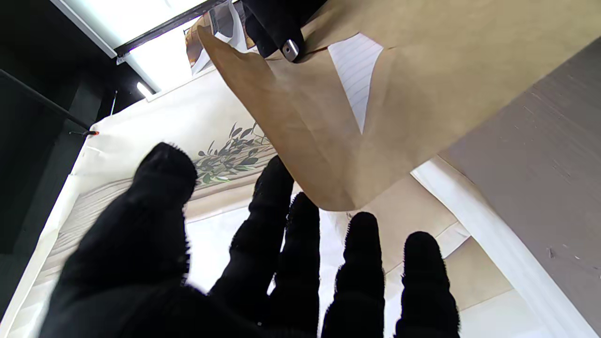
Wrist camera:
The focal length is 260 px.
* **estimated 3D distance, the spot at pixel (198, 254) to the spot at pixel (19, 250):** 1.9 metres
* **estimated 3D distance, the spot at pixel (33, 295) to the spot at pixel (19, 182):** 2.1 metres
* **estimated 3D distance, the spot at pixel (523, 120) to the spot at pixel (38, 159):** 3.0 metres
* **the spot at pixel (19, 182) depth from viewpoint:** 2.0 metres
